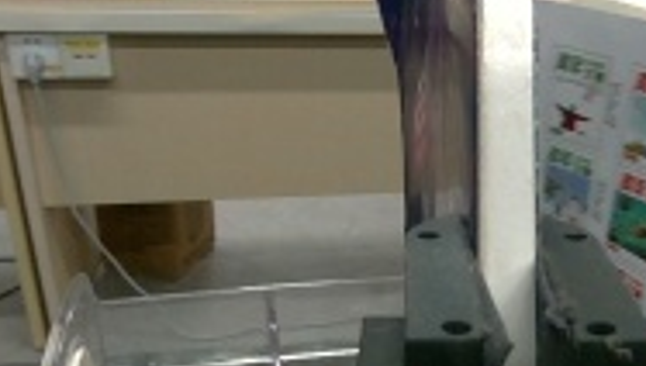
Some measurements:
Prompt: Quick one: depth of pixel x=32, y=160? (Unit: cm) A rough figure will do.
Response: It's roughly 153 cm from the lens.

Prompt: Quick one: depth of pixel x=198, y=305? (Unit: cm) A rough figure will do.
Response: It's roughly 36 cm from the lens.

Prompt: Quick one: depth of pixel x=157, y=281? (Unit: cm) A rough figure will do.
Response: It's roughly 193 cm from the lens.

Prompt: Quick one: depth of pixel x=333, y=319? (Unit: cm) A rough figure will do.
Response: It's roughly 36 cm from the lens.

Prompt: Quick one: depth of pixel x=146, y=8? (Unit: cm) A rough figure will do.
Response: It's roughly 142 cm from the lens.

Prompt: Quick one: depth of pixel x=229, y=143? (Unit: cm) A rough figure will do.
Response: It's roughly 154 cm from the lens.

